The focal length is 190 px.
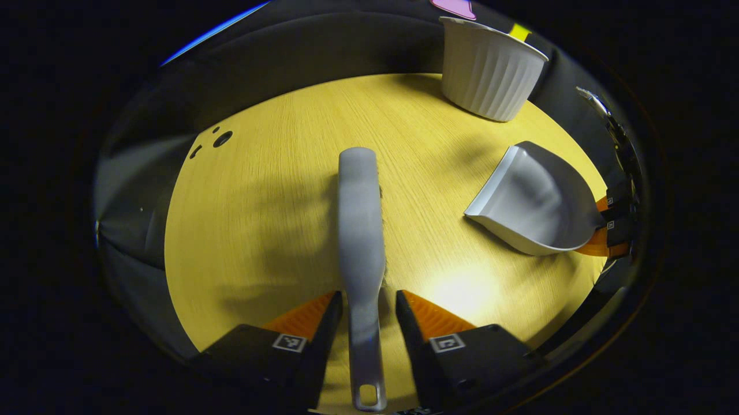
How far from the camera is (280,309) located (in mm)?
154

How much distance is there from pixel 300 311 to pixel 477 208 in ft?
0.695

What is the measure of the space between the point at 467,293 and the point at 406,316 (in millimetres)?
97

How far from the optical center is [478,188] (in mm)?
207

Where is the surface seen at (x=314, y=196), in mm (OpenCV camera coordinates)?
(-64, -20, 207)

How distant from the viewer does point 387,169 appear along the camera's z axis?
21.9cm

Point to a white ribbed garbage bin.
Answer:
(488, 75)

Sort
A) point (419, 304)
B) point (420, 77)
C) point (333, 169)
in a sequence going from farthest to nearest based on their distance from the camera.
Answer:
1. point (420, 77)
2. point (333, 169)
3. point (419, 304)

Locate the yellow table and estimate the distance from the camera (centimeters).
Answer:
[259,219], 19.7 centimeters

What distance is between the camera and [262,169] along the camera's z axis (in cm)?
22.9

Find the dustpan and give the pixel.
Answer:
[532, 202]

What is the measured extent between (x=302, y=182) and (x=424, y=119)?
22.5cm

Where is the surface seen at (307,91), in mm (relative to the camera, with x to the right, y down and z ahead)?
(-144, -319, 326)

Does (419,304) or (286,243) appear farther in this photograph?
(286,243)

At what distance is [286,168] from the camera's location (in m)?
0.226

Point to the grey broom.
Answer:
[359,207]

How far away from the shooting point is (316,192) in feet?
0.685

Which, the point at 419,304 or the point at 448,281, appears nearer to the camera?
the point at 419,304

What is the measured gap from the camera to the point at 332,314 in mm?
108

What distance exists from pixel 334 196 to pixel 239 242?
0.458 ft

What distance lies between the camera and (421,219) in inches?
7.51
